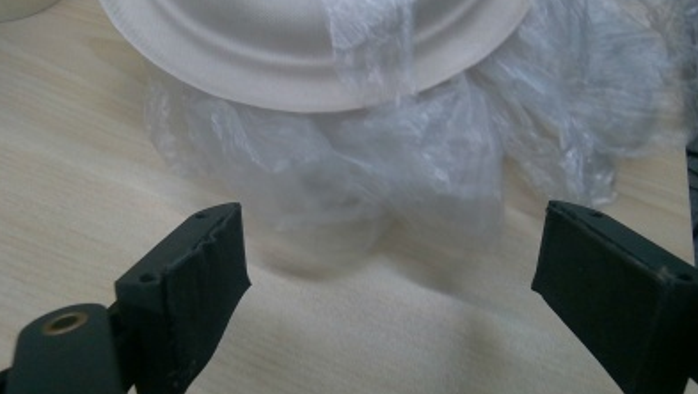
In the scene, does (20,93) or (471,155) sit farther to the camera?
(20,93)

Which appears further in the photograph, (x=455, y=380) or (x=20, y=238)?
(x=20, y=238)

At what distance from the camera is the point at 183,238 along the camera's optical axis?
0.075m

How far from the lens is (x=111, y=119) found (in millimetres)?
167

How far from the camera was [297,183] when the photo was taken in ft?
0.465

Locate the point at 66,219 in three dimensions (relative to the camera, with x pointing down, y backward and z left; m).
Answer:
(0.008, -0.143, 0.104)

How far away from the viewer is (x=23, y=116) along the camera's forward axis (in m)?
0.168

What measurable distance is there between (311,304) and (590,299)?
0.268ft

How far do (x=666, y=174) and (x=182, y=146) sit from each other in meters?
0.201

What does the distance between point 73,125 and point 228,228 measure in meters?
0.129

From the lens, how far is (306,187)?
0.142 metres

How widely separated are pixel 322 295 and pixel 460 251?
5.2 centimetres

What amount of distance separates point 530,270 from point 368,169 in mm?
68

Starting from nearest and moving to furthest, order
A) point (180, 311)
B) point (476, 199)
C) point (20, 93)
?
point (180, 311) < point (476, 199) < point (20, 93)

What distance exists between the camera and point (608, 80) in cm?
18.1

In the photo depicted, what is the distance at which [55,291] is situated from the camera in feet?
0.425

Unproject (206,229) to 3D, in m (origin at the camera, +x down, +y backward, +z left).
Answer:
(0.007, -0.078, 0.029)

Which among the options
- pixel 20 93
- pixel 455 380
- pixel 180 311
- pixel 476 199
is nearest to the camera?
pixel 180 311

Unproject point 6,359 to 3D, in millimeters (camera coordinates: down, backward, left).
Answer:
(49, -117, 102)

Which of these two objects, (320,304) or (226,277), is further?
(320,304)

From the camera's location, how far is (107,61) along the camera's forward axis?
0.609ft

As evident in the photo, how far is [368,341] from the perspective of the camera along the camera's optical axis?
12.3 centimetres

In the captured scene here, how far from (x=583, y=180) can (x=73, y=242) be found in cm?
19.2
